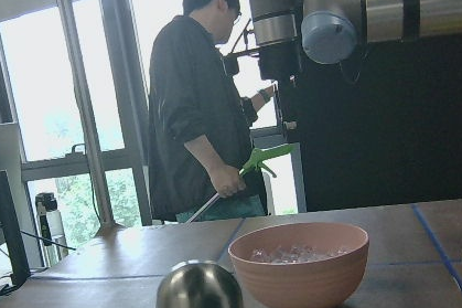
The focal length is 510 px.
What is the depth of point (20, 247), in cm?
125.5
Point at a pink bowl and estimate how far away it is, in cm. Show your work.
Pixel: (310, 287)
Endpoints: (235, 268), (364, 268)
Apparent size = 364 - 235 = 129 px
Physical size ≈ 17.0 cm
Depth = focal length × physical size / apparent size = 510 × 17.0 / 129 = 67.2 cm
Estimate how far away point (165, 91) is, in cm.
173.5
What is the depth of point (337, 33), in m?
0.723
